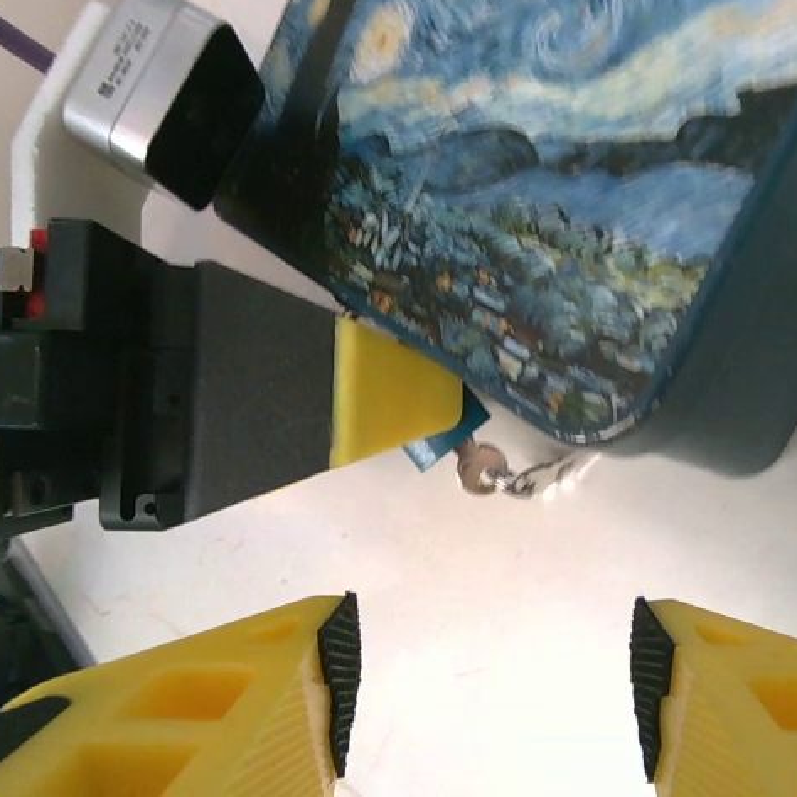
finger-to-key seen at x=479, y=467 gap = 0.102 m
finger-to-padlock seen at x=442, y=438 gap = 0.087 m
